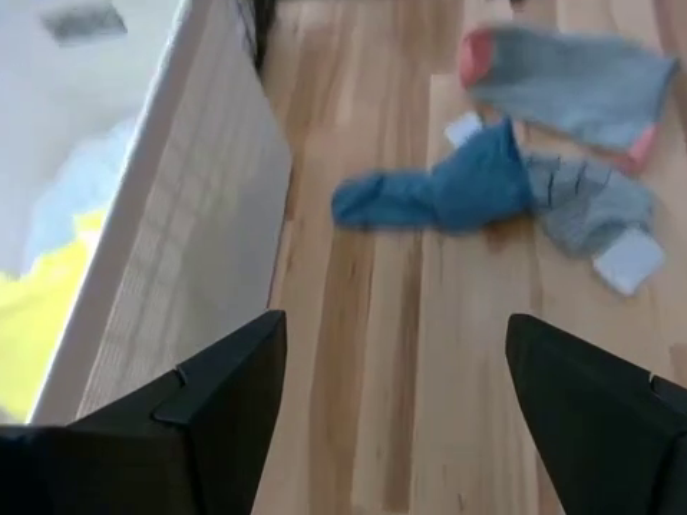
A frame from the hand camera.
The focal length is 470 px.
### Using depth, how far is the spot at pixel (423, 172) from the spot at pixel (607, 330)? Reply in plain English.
Close to 20.7 cm.

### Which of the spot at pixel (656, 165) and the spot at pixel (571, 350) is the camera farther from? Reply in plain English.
Farther: the spot at pixel (656, 165)

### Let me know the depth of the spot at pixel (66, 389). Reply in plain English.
The depth is 21.3 cm.

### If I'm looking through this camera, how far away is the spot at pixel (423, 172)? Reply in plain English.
The spot at pixel (423, 172) sits about 44.0 cm away.

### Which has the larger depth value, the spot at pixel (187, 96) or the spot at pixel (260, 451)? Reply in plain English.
The spot at pixel (187, 96), I'd say.

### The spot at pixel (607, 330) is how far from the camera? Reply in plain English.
I'd estimate 34.1 cm.

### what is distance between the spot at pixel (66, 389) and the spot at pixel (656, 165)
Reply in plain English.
Straight line: 45.0 cm.

